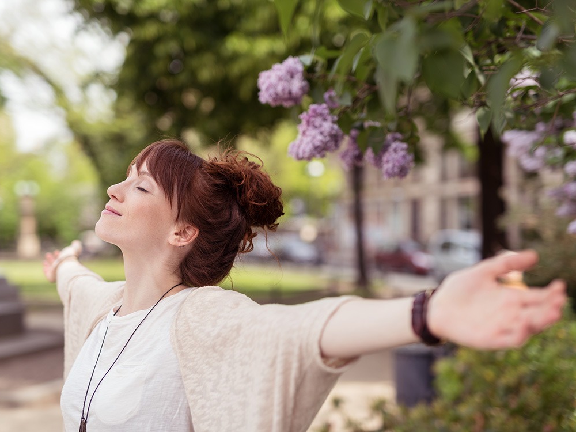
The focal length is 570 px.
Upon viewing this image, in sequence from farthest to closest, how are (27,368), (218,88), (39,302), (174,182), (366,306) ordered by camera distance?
1. (39,302)
2. (218,88)
3. (27,368)
4. (174,182)
5. (366,306)

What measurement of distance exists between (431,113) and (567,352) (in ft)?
20.9

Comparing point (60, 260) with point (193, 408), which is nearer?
point (193, 408)

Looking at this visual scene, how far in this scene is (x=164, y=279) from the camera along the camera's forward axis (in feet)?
5.45

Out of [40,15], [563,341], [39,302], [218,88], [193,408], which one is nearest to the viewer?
[193,408]

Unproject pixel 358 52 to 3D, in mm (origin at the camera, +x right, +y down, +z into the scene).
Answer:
(183, -424, 1477)

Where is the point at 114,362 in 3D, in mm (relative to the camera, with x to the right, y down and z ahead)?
(-477, 401, 1564)

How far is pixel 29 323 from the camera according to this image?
1108 cm

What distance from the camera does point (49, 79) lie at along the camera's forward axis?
12094 millimetres

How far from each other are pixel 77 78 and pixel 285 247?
22.1 m

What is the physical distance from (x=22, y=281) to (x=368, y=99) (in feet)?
71.9

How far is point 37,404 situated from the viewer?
637 cm

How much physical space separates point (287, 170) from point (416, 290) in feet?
51.6

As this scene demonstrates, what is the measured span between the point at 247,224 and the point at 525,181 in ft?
24.4

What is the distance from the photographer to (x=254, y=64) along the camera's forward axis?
8491 mm

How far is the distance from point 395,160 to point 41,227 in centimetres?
5103

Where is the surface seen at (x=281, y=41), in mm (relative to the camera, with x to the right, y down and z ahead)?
(-88, -2539, 8312)

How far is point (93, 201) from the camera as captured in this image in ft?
133

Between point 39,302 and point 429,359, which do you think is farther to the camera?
point 39,302

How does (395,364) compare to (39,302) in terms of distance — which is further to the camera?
(39,302)

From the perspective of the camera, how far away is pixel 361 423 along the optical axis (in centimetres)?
415

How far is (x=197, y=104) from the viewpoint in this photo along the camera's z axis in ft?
31.8

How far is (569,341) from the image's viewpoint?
3.57 m
